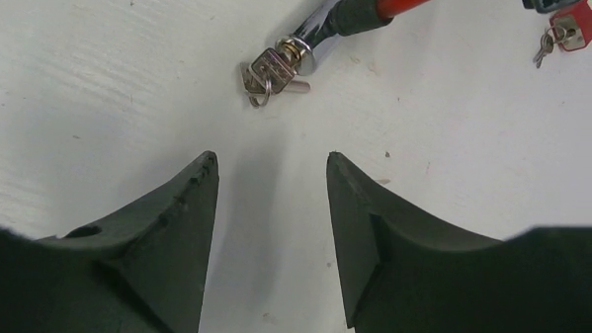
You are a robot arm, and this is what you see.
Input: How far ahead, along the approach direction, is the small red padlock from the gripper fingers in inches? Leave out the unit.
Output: 6.9
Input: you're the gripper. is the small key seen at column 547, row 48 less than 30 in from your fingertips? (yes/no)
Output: Yes
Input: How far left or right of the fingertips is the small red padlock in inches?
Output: 9.5 right
